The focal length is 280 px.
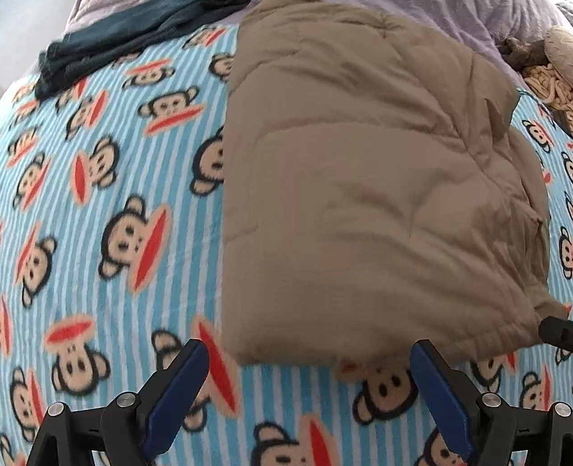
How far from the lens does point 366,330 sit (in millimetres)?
120

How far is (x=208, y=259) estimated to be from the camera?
0.728ft

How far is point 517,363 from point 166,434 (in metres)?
0.324

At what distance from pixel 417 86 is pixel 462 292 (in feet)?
0.436

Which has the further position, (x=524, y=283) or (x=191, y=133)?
(x=191, y=133)

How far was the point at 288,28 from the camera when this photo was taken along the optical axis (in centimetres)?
17.7

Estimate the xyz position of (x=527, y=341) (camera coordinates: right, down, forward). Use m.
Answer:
(0.157, 0.066, 0.120)

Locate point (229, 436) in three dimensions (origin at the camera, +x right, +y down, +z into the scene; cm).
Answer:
(-4.7, 15.2, 16.6)

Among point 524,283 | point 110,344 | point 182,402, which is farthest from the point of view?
point 110,344

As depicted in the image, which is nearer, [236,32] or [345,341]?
[345,341]

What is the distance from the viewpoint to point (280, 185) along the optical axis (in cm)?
14.0

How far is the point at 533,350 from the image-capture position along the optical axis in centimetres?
19.9

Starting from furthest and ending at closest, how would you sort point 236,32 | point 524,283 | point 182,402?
point 236,32
point 524,283
point 182,402

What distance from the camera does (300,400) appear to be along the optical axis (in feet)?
0.602

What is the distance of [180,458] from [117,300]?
14.1 centimetres

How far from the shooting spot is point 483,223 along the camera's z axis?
0.130 meters

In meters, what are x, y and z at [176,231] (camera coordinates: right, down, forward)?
(-0.096, -0.003, 0.229)

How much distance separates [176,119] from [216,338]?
234 millimetres

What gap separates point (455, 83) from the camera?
15.2cm

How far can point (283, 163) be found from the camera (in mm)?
143

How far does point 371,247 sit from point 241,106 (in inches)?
5.13

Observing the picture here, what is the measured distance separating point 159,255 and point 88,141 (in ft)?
0.638
